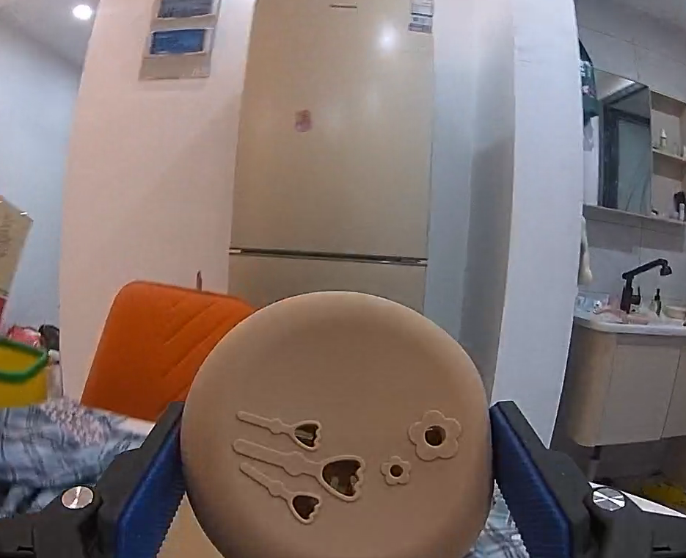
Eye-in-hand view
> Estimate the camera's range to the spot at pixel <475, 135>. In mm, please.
approx. 1609mm
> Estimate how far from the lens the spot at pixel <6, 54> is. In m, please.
approx. 2.241m
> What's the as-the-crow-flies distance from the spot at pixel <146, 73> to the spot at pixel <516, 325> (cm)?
approx. 171.5cm
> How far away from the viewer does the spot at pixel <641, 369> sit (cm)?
approx. 123.7cm
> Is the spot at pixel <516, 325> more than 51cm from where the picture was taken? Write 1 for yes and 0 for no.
1
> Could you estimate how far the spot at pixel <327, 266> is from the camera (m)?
approx. 1.167m
